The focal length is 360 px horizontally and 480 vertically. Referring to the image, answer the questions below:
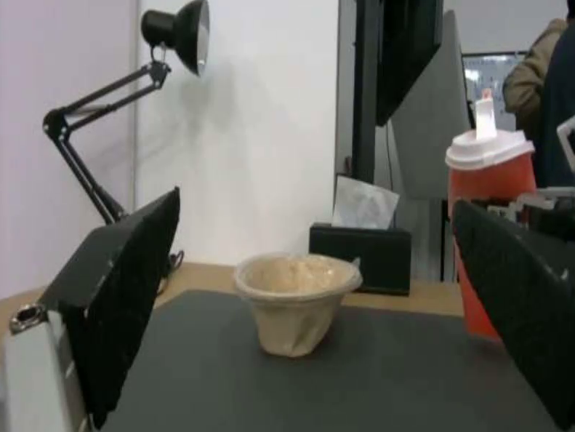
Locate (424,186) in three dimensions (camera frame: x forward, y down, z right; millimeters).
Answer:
(2084, -129, 802)

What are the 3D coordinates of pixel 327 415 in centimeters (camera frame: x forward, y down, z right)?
(31.0, 13.1, 3.5)

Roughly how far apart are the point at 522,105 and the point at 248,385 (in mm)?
1726

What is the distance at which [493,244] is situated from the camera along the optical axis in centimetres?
10.8

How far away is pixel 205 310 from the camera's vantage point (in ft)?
1.800

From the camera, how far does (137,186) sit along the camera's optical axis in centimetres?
97.6

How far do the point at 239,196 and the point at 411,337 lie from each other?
551 millimetres

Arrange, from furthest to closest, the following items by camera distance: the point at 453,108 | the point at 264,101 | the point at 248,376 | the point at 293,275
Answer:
the point at 453,108
the point at 264,101
the point at 293,275
the point at 248,376

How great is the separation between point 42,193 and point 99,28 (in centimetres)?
37.3

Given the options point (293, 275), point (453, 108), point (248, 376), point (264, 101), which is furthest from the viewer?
point (453, 108)

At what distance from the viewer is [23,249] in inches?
38.77

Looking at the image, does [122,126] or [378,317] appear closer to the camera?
[378,317]

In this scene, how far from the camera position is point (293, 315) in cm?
37.9

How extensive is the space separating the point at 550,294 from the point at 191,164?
919 millimetres

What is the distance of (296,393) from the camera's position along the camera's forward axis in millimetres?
342

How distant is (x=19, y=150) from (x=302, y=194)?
0.794m

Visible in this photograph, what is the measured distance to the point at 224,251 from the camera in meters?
0.929

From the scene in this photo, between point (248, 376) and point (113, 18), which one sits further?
point (113, 18)

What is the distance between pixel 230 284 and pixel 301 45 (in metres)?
0.471

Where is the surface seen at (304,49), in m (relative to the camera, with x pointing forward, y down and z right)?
(0.876, -0.309, 0.041)

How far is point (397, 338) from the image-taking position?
1.559ft

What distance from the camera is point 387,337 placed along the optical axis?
47.4 cm
